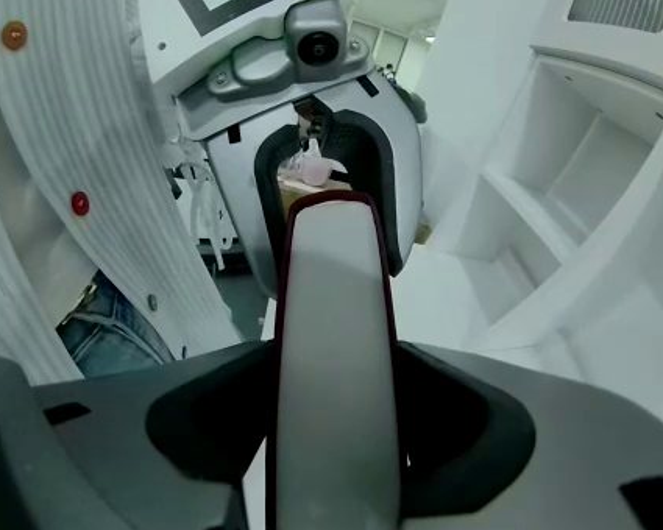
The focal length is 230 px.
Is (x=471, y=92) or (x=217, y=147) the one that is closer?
(x=217, y=147)

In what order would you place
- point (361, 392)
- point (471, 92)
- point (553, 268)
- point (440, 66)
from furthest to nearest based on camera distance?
point (440, 66)
point (471, 92)
point (553, 268)
point (361, 392)

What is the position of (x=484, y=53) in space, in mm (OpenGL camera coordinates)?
(627, 837, -616)

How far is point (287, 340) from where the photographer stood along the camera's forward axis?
0.10 metres

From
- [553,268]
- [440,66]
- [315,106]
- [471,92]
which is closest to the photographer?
[315,106]

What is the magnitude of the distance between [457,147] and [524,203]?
25.83 inches

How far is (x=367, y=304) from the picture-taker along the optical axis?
9.9cm

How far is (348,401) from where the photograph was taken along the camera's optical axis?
0.279ft

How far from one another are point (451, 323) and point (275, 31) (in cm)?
51.9

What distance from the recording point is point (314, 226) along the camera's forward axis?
11.0cm

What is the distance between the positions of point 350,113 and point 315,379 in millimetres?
122

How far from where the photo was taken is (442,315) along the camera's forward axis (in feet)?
1.53

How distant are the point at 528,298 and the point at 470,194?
10.44 inches

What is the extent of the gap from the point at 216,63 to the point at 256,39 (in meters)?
0.02

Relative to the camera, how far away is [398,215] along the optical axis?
0.11m

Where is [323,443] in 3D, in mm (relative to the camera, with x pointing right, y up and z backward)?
(-3, -67, -80)

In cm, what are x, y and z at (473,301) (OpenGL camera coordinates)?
(32.5, -9.2, -49.6)

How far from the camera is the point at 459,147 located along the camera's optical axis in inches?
31.62

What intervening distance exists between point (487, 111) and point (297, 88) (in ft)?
3.02

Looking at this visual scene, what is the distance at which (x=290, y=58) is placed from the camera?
80mm

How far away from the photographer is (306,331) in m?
0.10

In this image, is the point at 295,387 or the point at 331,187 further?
the point at 331,187

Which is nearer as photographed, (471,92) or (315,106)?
(315,106)
